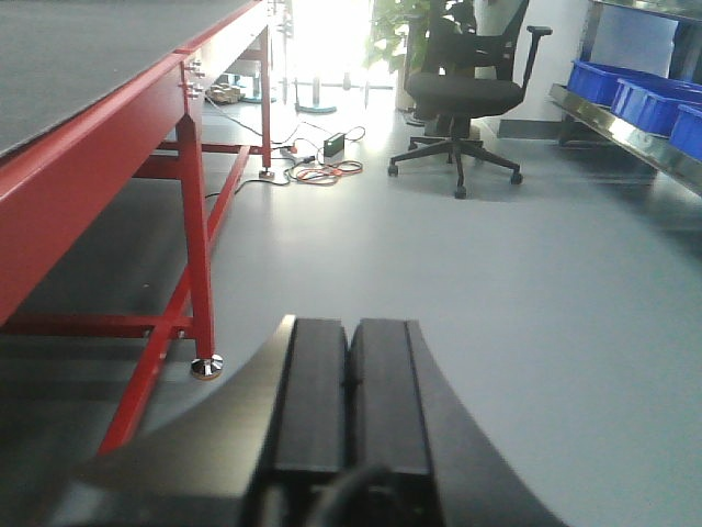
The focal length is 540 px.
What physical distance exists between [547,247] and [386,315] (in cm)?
84.4

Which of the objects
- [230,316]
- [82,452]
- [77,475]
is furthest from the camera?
[230,316]

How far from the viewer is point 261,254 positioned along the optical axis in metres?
1.980

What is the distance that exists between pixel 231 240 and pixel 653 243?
1.736 m

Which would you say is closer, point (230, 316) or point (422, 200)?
point (230, 316)

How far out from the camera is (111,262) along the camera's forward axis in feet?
6.043

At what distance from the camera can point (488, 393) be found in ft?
4.527

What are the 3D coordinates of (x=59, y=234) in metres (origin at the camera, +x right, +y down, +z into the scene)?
(-0.262, -0.005, 0.512)

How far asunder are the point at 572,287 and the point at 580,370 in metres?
0.447

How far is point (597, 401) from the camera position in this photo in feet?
4.558

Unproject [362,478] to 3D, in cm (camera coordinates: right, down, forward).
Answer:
(0.3, 3.4, 7.7)

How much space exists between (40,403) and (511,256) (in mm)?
1578

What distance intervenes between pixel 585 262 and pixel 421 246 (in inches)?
24.52

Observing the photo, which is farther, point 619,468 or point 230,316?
point 230,316

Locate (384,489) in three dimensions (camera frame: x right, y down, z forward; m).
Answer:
(0.006, 0.035, 0.076)

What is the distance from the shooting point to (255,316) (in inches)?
64.22

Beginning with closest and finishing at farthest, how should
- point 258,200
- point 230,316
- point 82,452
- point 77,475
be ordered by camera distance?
point 77,475 → point 82,452 → point 230,316 → point 258,200

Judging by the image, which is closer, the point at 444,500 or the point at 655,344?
the point at 444,500

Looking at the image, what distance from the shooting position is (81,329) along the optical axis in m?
1.442

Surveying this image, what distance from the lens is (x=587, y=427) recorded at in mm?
1304

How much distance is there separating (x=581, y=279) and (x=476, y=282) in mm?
396

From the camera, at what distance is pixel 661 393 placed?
142.2cm

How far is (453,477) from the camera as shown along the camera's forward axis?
0.074m
